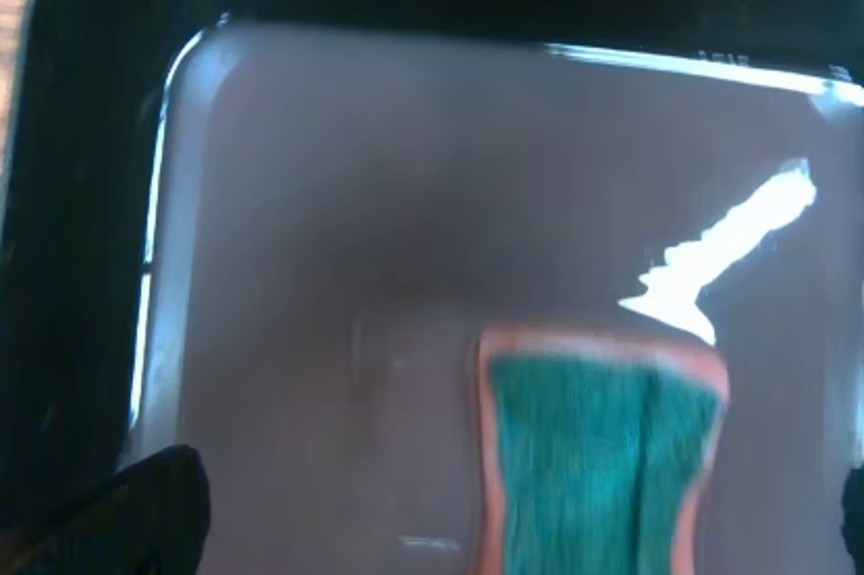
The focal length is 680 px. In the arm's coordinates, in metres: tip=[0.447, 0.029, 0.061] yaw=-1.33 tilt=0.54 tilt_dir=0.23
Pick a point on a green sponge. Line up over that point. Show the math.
Green sponge: at (595, 474)
Spot straight below the gripper: (522, 433)
Gap right in the picture ~ 0.015 m
Gap up in the picture ~ -0.008 m
Picture right, in the arm's axes = (cos(yaw), sin(yaw)) = (cos(-1.33), sin(-1.33)) = (0.238, -0.971)
Picture up, in the arm's axes = (-sin(yaw), cos(yaw)) = (0.971, 0.238)
Move = gap right * picture right + gap up * picture up = 0.015 * (0.238, -0.971) + (-0.008) * (0.971, 0.238) = (-0.004, -0.016) m
Target = tip + move = (0.447, 0.029) + (-0.004, -0.016) = (0.443, 0.013) m
Distance to move = sqrt((-0.004)**2 + (-0.016)**2) = 0.016 m
Lined up before moving (within 0.02 m)? 0.016 < 0.02, so yes
